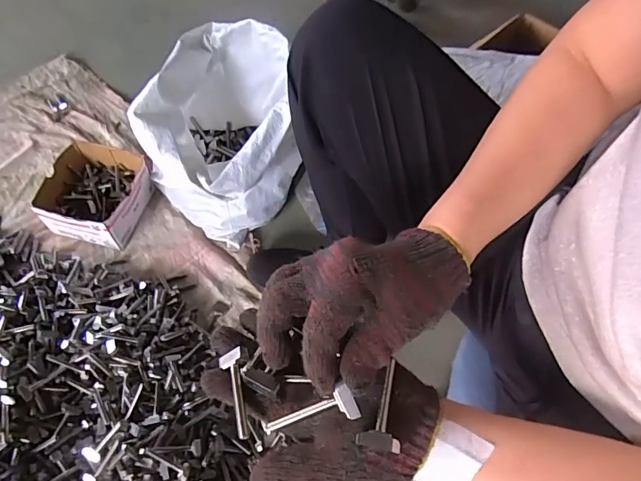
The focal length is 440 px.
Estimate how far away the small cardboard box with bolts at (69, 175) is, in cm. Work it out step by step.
Opposite edges: (43, 181), (146, 209)
Real size ~ 18.1 cm
Size in the image = sqrt((146 - 43)**2 + (209 - 181)**2) = 107 px
Depth = focal length * real size / size in the image = 440 * 18.1 / 107 = 74.4 cm
